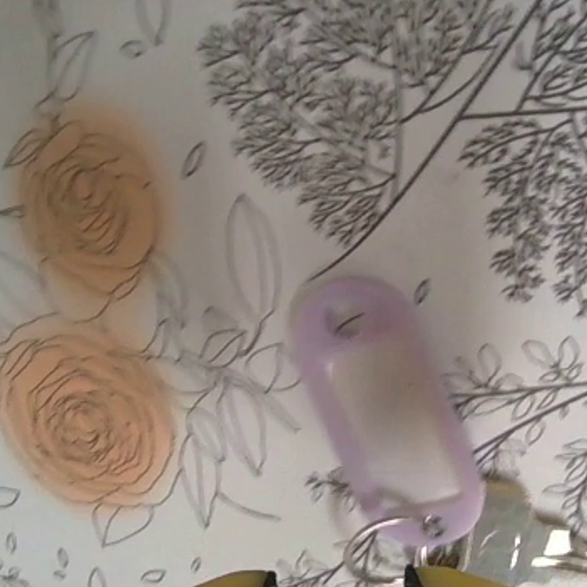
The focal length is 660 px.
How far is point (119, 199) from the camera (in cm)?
11.0
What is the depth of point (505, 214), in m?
0.097
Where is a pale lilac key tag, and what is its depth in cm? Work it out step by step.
Pixel: (370, 375)
Endpoints: (327, 430), (447, 394)
Apparent size = √((447 - 327)² + (430 - 394)²) = 125 px
Physical size ≈ 2.2 cm
Distance from the camera = focal length · physical size / apparent size = 660 · 2.2 / 125 = 11.6 cm
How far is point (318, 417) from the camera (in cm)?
11.5
